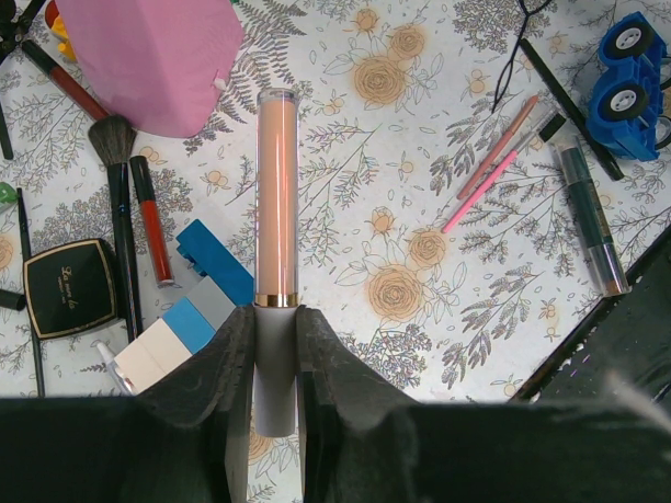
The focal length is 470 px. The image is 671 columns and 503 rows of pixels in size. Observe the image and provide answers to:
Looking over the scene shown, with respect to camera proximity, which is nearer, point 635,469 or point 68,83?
point 635,469

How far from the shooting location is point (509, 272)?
1.177 ft

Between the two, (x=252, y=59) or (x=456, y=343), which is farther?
(x=252, y=59)

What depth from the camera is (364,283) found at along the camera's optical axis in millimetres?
352

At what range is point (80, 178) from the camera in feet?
1.172

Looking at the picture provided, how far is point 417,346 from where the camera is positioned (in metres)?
0.344

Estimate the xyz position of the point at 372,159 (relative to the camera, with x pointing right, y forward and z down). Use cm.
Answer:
(2.8, 37.2, -7.1)

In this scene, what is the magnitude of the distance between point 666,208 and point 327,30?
0.295 m

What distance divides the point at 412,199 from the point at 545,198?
9.9cm

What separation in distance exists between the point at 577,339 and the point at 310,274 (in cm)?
19.6

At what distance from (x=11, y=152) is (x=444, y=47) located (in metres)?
0.362

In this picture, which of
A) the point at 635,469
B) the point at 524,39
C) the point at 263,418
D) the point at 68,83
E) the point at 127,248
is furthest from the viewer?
the point at 524,39

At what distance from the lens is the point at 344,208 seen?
0.363 m

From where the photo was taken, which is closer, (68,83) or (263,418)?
(263,418)

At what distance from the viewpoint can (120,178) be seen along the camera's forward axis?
0.347 m

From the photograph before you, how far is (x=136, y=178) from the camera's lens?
1.144 feet

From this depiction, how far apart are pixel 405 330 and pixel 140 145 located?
0.251 metres

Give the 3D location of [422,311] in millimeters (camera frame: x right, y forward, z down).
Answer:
(62, 350, 44)

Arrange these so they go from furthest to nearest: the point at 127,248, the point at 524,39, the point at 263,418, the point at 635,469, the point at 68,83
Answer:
1. the point at 524,39
2. the point at 68,83
3. the point at 127,248
4. the point at 263,418
5. the point at 635,469

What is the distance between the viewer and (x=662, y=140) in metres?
0.361

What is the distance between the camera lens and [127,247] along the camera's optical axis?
336 mm

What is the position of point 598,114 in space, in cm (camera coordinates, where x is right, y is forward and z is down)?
(18.3, 34.9, -9.6)

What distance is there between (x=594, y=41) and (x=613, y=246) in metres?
0.173
